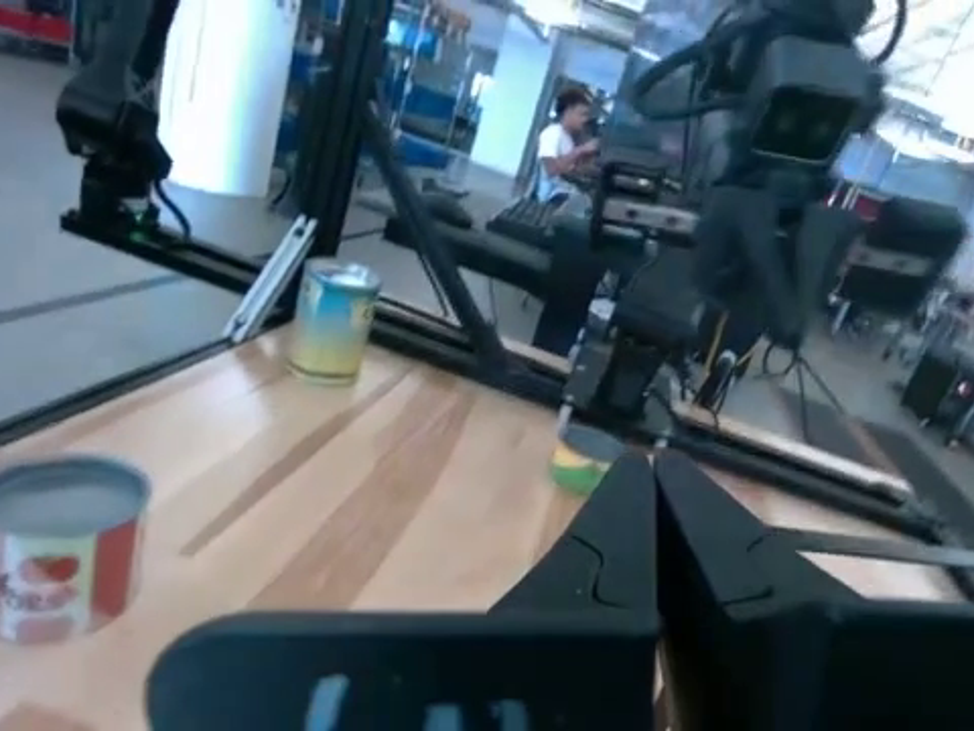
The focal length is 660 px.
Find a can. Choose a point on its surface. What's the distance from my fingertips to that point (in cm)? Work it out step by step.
Where the fingertips would meet: at (639, 481), depth ≈ 10.9 cm
Can: at (61, 506), depth ≈ 29.2 cm
Forward = object depth − fingertip depth = 29.2 − 10.9 = 18.3 cm
Right of the fingertips ≈ -24.1 cm
Down from the fingertips ≈ 4.3 cm
Straight-line distance = √(forward² + right² + down²) = √(18.3² + (-24.1)² + 4.3²) = 30.6 cm
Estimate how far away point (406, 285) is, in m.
0.86
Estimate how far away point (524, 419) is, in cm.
66.5
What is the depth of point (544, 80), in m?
3.94
